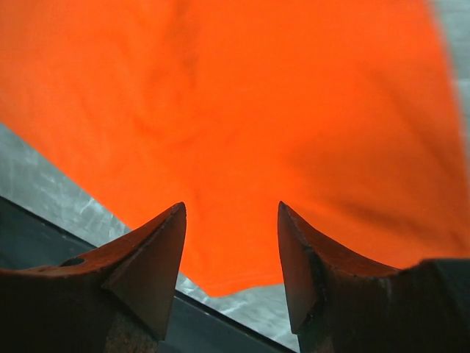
| the orange cloth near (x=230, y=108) approach-axis distance ahead of gripper | 9.7 centimeters |
